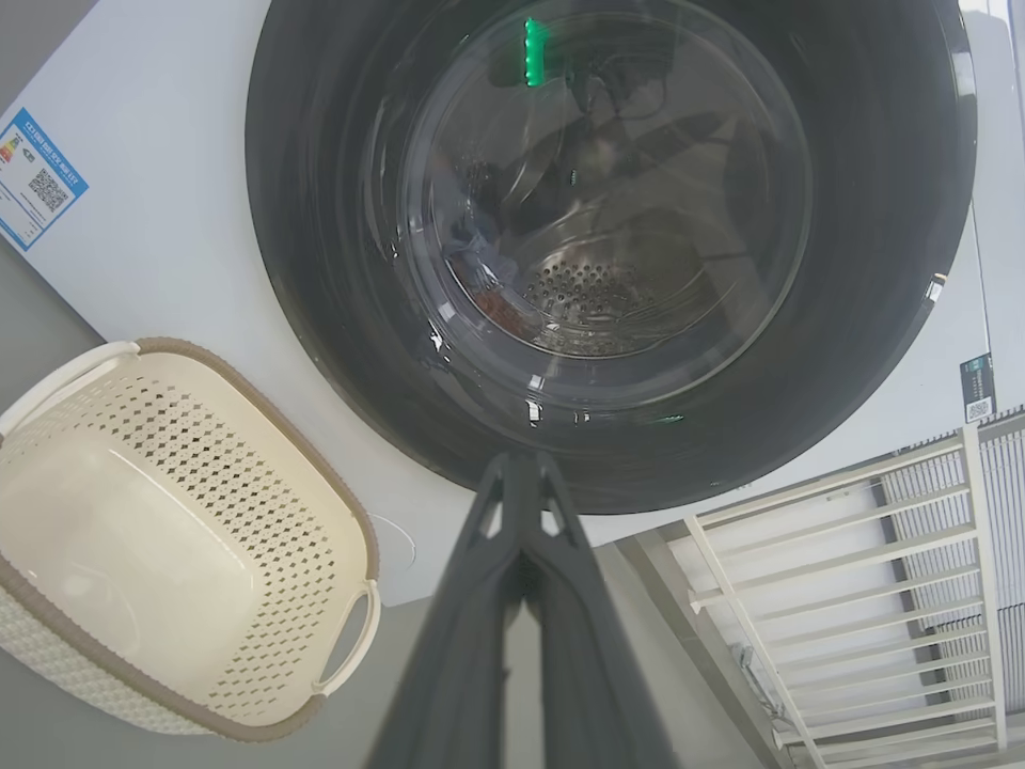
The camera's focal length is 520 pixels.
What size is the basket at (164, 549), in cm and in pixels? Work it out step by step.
Real size ≈ 28.2 cm
Opposite edges: (5, 412), (330, 692)
Apparent size = √((330 - 5)² + (692 - 412)²) = 429 px
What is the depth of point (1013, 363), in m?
0.39
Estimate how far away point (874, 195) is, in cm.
31.5
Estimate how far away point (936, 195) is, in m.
0.30
